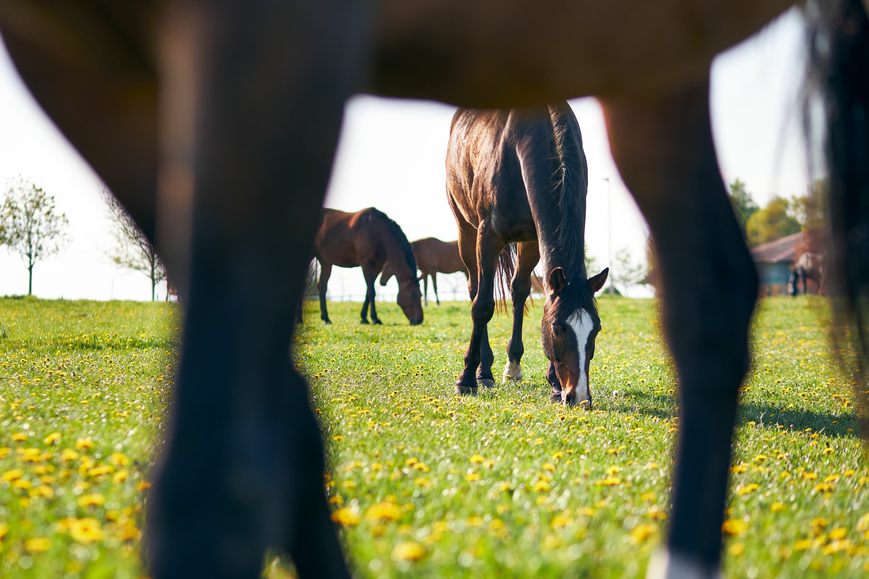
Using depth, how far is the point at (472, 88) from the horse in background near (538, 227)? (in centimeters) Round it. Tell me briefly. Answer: Roughly 206 centimeters in a straight line.
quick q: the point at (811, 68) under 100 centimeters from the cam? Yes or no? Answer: no
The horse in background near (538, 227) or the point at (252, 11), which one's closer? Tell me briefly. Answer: I'd say the point at (252, 11).
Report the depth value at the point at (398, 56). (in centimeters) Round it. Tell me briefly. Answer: 146 centimeters, roughly.
